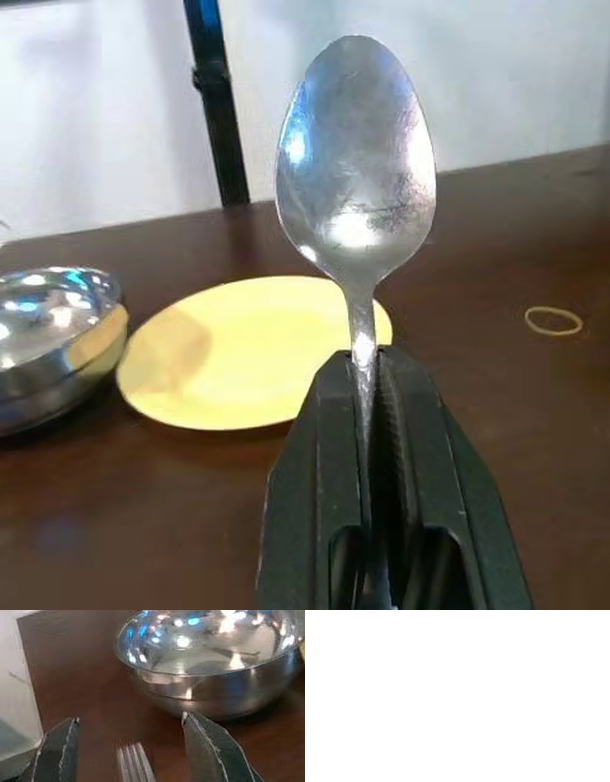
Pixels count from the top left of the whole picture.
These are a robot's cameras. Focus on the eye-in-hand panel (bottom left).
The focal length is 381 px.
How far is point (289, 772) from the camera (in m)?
0.259
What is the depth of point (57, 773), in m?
0.082
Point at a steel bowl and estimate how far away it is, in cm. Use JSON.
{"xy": [218, 646], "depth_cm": 35.9}
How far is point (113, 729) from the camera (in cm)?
35.2
